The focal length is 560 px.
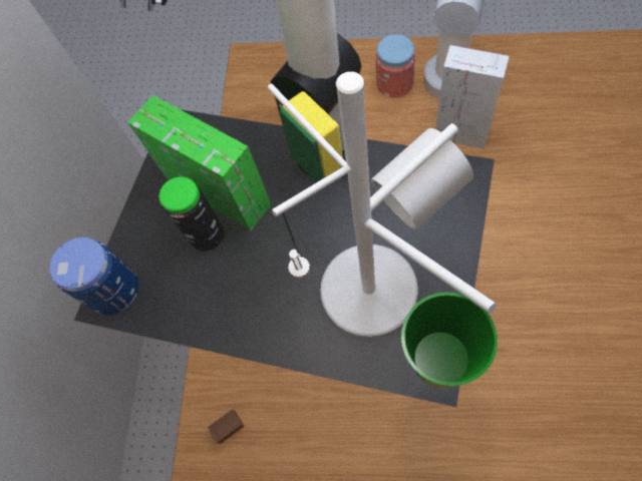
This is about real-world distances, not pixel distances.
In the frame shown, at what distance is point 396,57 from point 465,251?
354 millimetres

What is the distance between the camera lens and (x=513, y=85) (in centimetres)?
103.5

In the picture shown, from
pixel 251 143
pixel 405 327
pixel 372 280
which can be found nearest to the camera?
pixel 405 327

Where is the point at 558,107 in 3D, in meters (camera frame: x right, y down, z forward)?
(0.431, -0.241, 1.004)

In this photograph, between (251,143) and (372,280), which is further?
(251,143)

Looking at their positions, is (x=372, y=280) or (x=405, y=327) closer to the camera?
(x=405, y=327)

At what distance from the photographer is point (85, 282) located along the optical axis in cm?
82.0

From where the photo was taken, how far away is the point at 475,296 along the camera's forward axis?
526mm

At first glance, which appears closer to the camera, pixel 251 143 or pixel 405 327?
pixel 405 327

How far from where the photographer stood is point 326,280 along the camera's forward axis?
90.0 cm

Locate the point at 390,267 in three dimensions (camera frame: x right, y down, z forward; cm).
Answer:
(11.2, 4.3, 89.7)

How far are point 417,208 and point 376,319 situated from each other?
0.251 metres

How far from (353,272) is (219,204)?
25.1 cm

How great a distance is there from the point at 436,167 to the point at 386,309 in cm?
28.2

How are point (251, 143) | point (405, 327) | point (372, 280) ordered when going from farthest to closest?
point (251, 143) → point (372, 280) → point (405, 327)

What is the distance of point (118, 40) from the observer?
2.052 m

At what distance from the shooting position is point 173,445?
4.746 ft

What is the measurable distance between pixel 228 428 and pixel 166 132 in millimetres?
441

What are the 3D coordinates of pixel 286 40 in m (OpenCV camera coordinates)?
(-0.045, -0.263, 0.743)

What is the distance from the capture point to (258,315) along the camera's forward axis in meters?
0.903

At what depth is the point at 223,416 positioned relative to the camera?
2.702ft

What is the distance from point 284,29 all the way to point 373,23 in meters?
1.351

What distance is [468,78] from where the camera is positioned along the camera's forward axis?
0.840 meters
